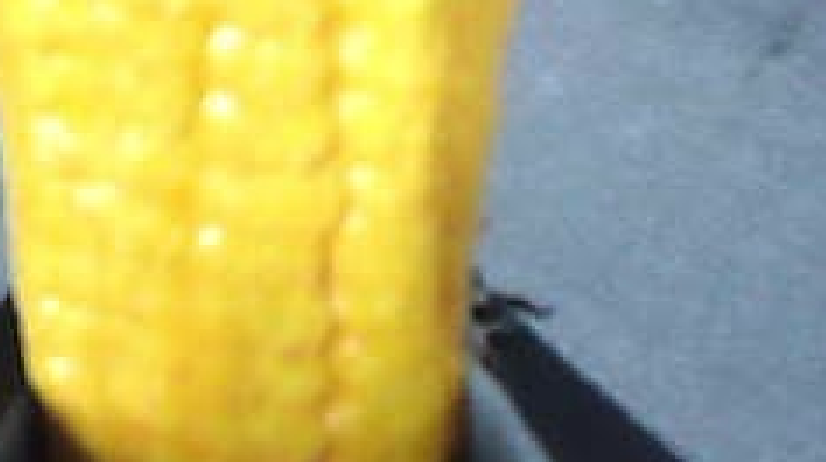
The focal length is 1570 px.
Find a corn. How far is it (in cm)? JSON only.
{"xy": [257, 92], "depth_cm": 9.2}
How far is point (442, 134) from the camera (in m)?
0.096
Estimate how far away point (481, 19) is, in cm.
9.6
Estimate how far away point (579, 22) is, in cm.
39.8
